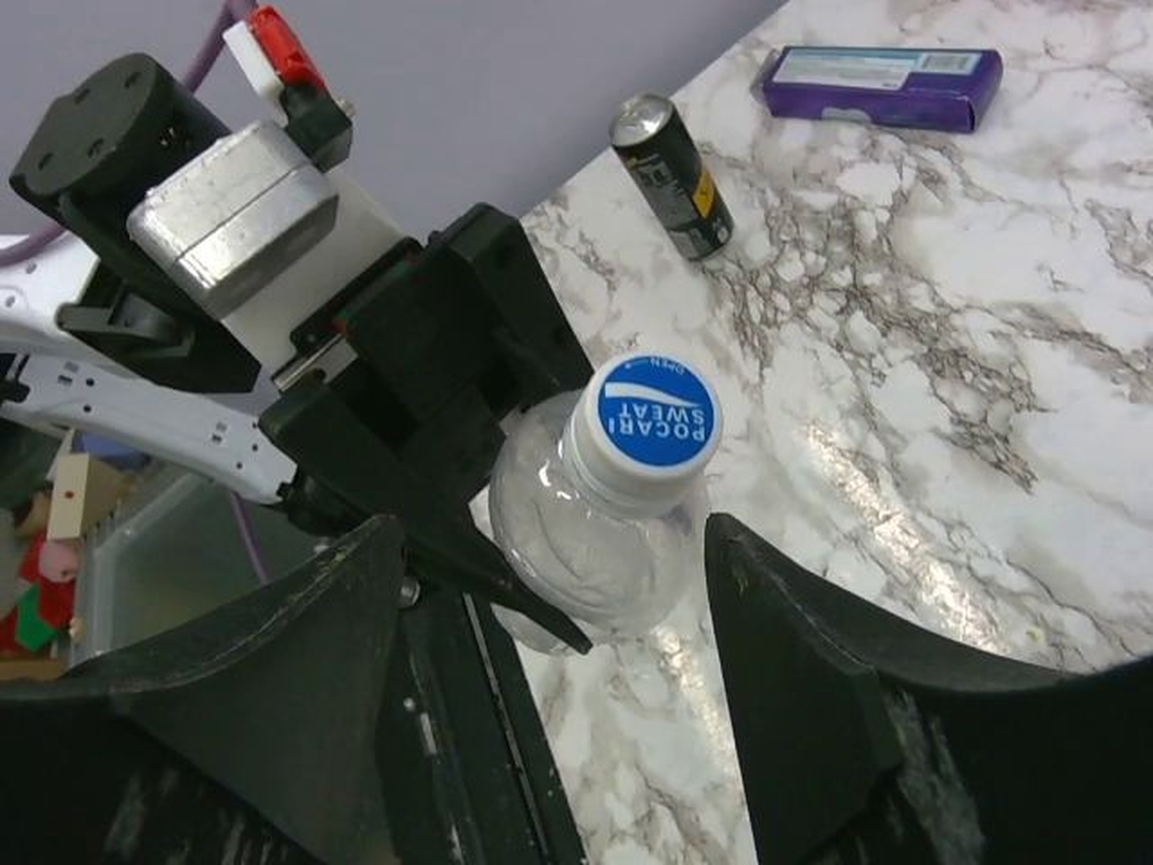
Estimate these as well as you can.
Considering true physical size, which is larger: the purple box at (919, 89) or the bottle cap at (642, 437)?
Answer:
purple box
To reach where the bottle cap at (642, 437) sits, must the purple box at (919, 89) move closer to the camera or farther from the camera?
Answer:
closer
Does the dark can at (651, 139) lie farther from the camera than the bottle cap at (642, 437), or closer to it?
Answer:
farther
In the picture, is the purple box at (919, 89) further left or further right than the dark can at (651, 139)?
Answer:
right
